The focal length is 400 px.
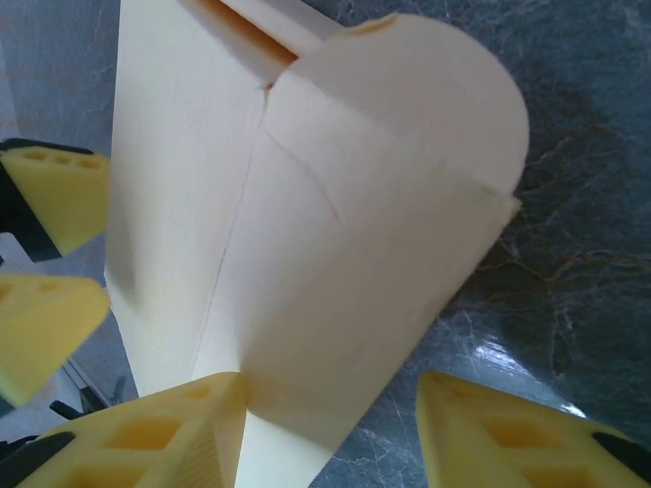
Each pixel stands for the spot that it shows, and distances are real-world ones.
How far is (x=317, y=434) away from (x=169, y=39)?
107 millimetres

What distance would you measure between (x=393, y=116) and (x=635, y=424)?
8.3 cm

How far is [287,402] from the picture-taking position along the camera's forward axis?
0.087 meters

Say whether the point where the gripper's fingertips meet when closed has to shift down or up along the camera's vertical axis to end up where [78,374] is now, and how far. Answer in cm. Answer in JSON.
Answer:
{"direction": "down", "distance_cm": 14.4}

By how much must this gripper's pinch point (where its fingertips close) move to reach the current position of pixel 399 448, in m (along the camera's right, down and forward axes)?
(0.023, 0.035, 0.040)

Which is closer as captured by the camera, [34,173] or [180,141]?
[180,141]

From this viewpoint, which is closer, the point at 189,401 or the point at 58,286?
the point at 189,401

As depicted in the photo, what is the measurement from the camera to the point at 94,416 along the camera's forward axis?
0.070 metres

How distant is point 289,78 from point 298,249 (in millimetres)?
31

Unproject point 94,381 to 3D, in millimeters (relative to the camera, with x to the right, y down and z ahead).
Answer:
(-283, 169, 473)

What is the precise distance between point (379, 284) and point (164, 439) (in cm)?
4.9

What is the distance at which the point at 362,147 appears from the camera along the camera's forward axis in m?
0.065

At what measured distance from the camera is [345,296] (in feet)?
0.237

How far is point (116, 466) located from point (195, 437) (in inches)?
0.45

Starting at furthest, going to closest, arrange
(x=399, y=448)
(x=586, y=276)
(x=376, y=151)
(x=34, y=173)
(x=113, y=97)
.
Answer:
(x=113, y=97), (x=34, y=173), (x=399, y=448), (x=586, y=276), (x=376, y=151)

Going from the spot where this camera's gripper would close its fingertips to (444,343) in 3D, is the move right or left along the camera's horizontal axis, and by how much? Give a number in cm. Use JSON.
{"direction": "right", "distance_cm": 3.2}

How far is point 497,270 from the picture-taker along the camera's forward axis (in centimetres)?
9.9

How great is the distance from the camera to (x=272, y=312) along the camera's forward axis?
84 mm

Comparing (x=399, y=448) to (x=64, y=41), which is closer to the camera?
(x=399, y=448)

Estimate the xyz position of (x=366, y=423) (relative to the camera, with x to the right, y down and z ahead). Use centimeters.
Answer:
(1.3, 6.6, 14.3)

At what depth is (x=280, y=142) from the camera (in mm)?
75

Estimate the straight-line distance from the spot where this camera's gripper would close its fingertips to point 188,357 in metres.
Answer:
0.050

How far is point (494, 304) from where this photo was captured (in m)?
0.101

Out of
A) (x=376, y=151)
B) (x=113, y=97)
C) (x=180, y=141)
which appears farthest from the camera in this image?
(x=113, y=97)

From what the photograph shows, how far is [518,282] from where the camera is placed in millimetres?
96

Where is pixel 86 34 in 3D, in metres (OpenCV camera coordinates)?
(-0.171, -0.146, 0.278)

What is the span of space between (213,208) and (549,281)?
80 millimetres
